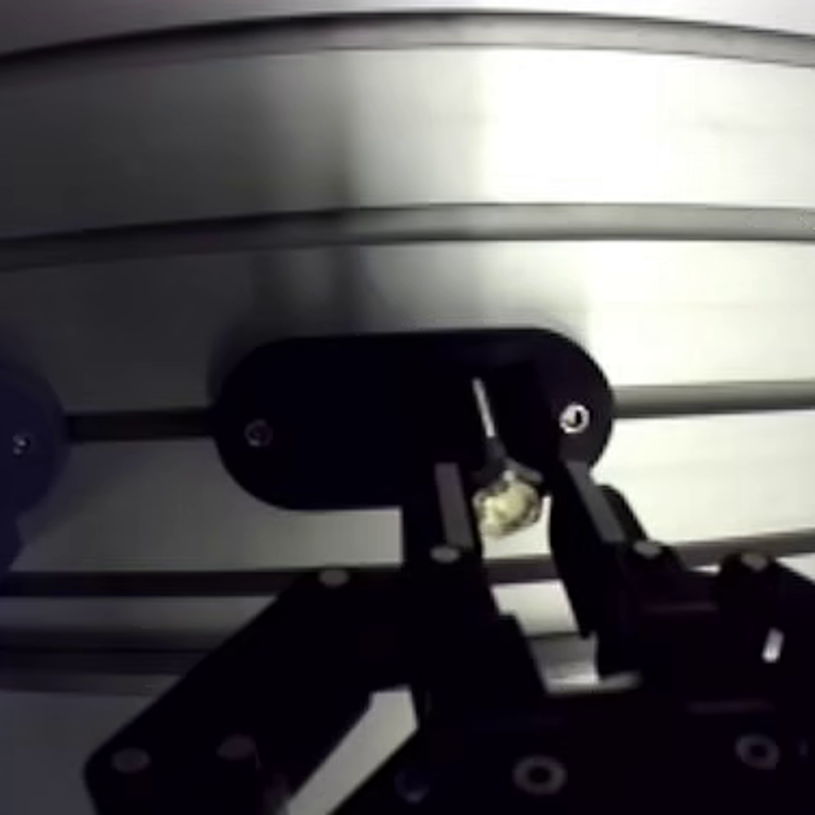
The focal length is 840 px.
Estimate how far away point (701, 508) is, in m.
0.232
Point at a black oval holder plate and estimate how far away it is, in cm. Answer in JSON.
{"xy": [345, 408], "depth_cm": 20.7}
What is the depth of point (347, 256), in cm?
20.7
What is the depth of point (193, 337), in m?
0.214
